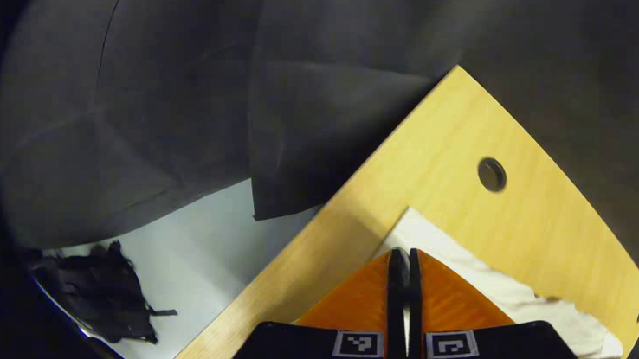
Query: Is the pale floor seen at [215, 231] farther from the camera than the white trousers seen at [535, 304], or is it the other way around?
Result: pale floor
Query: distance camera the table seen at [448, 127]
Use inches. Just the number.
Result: 14.1
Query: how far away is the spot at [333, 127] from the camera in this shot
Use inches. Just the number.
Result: 21.1
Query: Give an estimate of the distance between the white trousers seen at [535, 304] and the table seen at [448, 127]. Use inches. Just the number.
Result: 13.4
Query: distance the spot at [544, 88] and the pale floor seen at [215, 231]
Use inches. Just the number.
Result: 42.1
